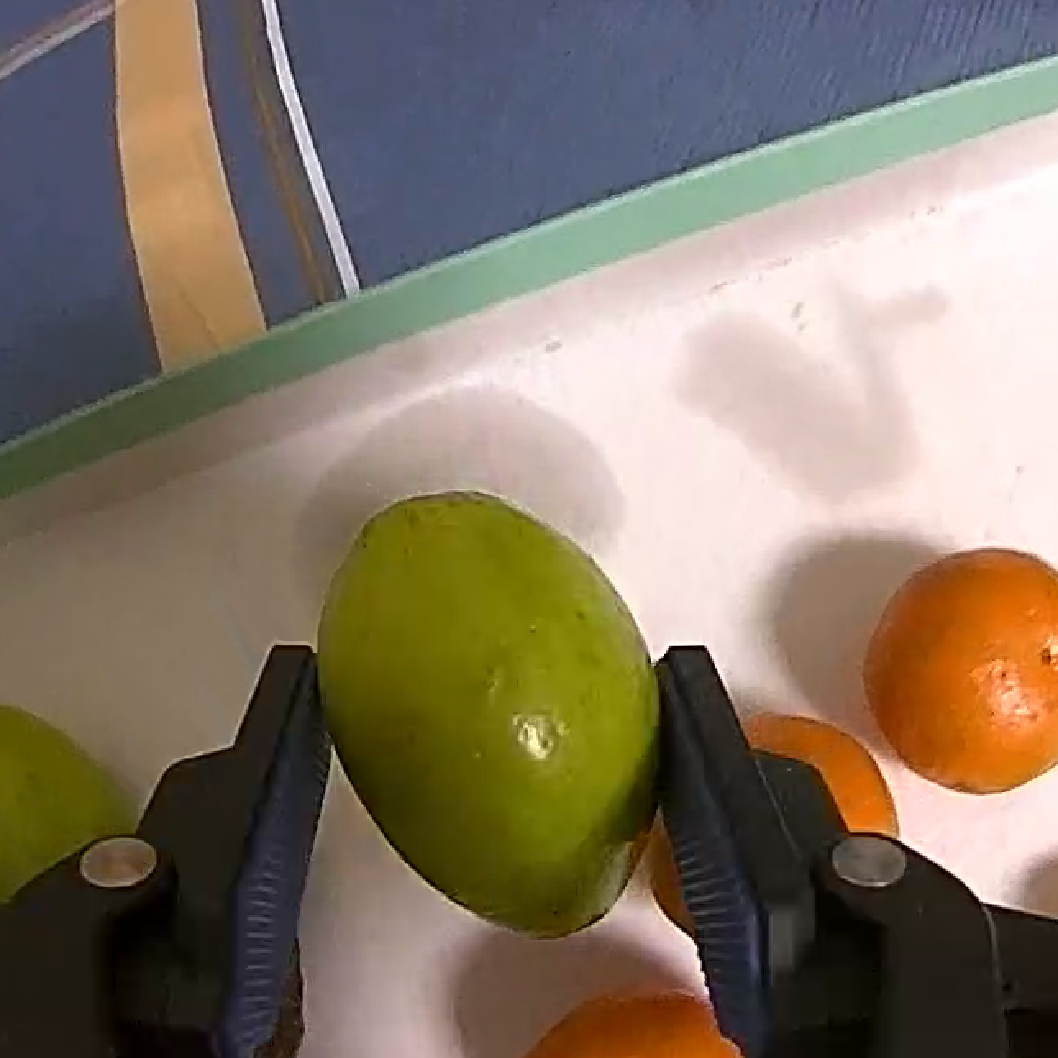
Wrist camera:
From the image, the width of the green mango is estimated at 4 cm.
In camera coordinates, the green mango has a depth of 10 cm.
